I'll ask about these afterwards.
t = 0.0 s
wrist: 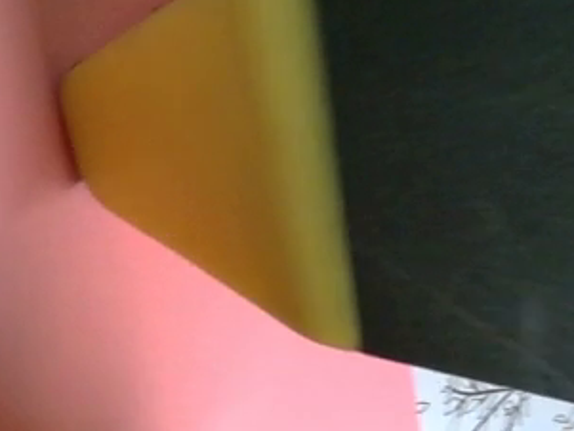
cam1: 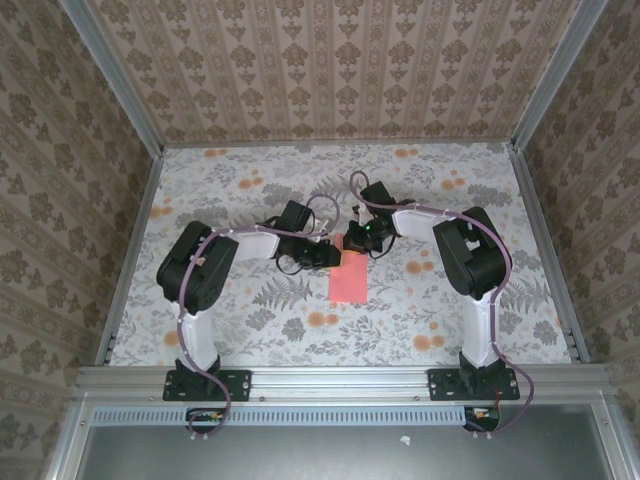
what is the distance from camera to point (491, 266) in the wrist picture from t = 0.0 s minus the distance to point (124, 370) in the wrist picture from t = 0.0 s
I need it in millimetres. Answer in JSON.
{"result_mm": -35}

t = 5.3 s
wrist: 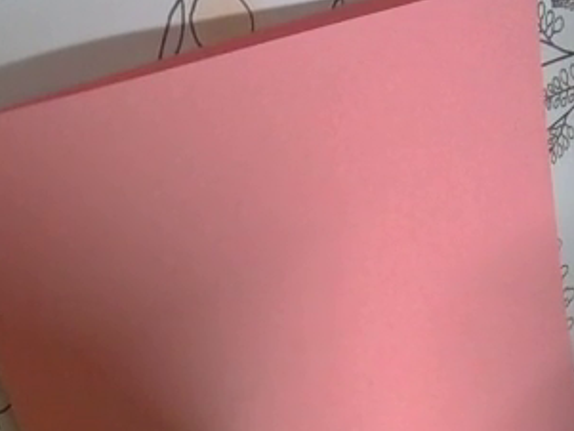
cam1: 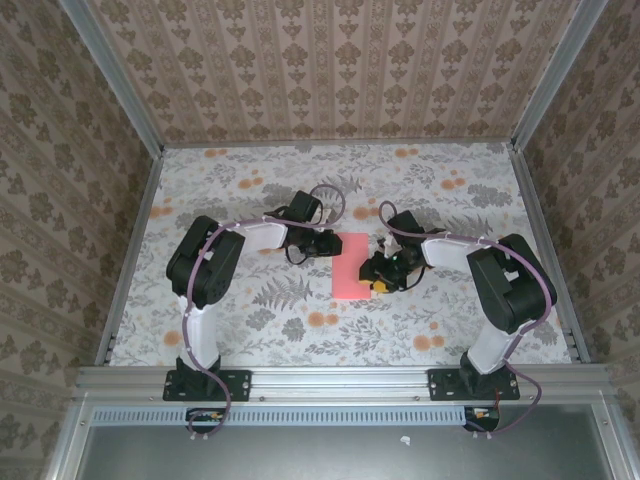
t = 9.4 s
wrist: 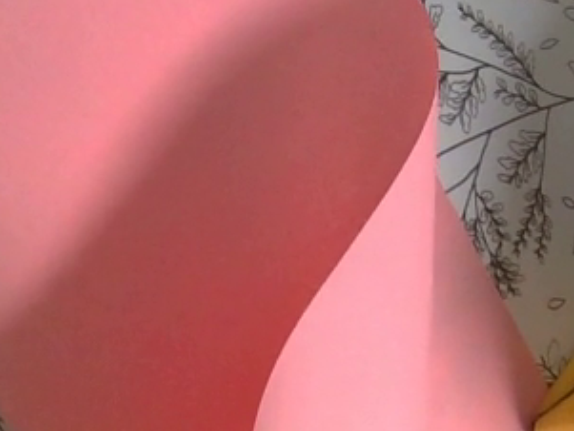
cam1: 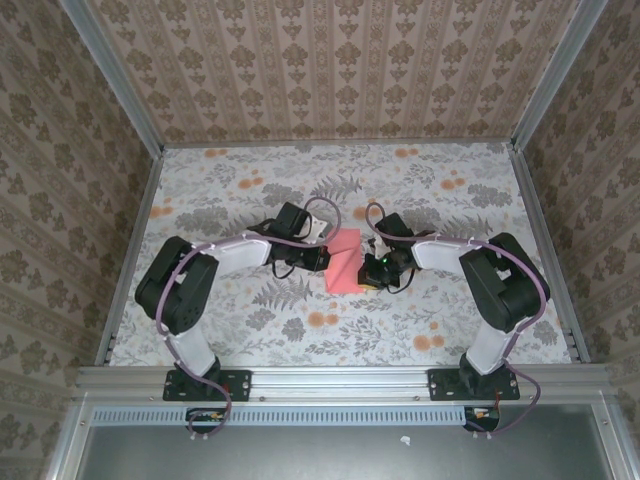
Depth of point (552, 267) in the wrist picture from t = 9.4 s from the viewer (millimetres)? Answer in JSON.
{"result_mm": 173}

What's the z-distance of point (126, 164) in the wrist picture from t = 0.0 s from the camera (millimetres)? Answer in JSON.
{"result_mm": 79}

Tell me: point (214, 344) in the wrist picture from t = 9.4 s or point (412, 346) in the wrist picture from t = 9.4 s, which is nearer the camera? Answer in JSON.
{"result": "point (214, 344) in the wrist picture from t = 9.4 s"}

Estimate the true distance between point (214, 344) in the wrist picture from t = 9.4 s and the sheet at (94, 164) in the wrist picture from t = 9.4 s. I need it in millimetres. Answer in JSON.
{"result_mm": 36}

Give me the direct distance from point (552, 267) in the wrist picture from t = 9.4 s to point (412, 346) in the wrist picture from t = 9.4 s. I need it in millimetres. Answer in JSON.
{"result_mm": 46}

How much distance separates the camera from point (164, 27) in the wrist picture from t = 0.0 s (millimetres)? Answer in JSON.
{"result_mm": 65}

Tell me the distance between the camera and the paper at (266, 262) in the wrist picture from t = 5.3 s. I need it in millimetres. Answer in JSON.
{"result_mm": 92}

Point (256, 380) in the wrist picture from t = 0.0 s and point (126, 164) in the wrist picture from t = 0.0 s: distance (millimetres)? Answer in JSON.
{"result_mm": 51}

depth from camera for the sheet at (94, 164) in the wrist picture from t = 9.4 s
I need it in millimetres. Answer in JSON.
{"result_mm": 119}

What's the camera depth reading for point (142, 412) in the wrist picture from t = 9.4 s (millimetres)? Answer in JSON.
{"result_mm": 117}

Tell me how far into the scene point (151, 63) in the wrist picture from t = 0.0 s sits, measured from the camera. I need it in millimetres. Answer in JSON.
{"result_mm": 68}

